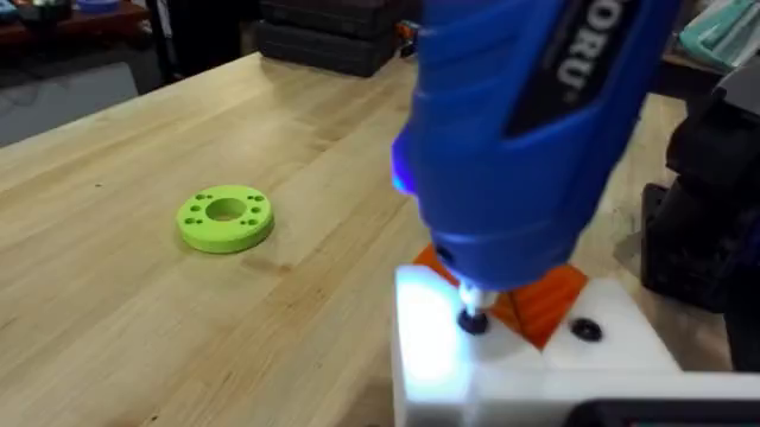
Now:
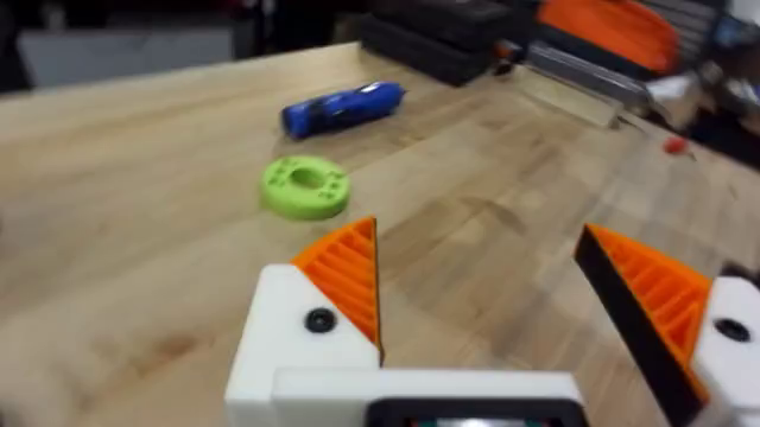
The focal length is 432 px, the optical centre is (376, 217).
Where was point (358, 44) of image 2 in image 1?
[258, 54]
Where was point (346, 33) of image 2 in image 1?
[252, 43]
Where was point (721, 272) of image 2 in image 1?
[645, 200]
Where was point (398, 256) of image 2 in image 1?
[336, 266]
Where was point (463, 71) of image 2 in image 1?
[370, 60]
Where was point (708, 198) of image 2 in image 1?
hidden
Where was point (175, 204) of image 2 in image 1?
[86, 272]
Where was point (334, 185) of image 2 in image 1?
[255, 209]
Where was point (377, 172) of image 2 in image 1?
[300, 184]
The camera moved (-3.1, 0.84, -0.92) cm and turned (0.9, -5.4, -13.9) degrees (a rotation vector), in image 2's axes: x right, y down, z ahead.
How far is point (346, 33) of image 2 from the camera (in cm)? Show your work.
In image 1: (252, 43)
Lens distortion: small
Corrected for the turn = (252, 43) rotated by (-0.9, 5.4, 13.9) degrees = (338, 35)
Shift in x = 338 - 346 = -8 px, too small to triangulate
Estimated depth ≈ 255.0 cm
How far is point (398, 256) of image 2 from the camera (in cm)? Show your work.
In image 1: (336, 266)
Lens distortion: small
Corrected for the turn = (336, 266) rotated by (-0.9, 5.4, 13.9) degrees = (365, 266)
Shift in x = 365 - 398 = -33 px
Pixels from centre = 365 - 376 = -11 px
Depth = (focal length × move right - pixels from centre × move ahead) / shift = (432 × (-3.1) - (-11) × (-0.92)) / (-33) = (-1339.2 - 10.12) / (-33) = -1349.32 / (-33) = 40.9 cm
